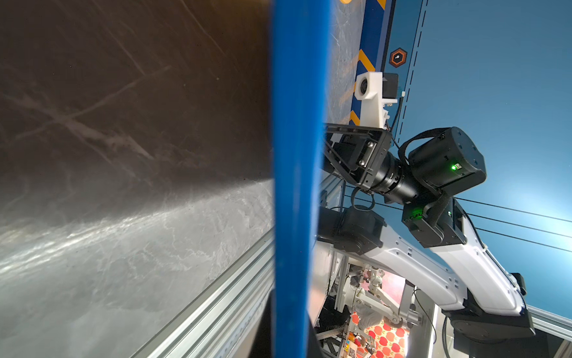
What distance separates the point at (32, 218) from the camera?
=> 10.9 cm
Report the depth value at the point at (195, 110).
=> 17.9 cm
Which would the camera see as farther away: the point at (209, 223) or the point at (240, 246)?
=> The point at (240, 246)
